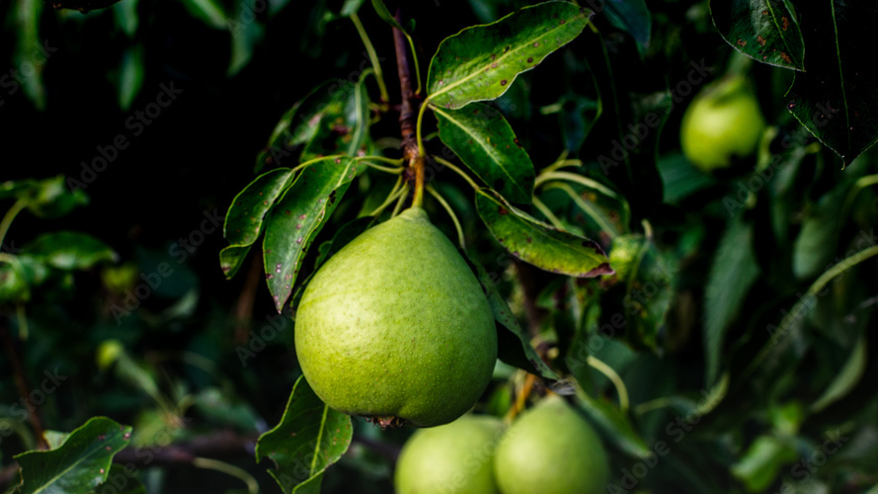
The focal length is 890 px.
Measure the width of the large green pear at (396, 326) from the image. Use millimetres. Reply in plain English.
The large green pear at (396, 326) measures 66mm across.

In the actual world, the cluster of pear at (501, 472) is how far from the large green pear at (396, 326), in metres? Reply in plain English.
Taking depth into account, the cluster of pear at (501, 472) and the large green pear at (396, 326) are 0.197m apart.

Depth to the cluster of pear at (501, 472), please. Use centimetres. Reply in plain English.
The cluster of pear at (501, 472) is at a depth of 45.6cm.

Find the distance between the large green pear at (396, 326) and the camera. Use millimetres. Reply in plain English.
The large green pear at (396, 326) lies at roughly 285mm from the camera.

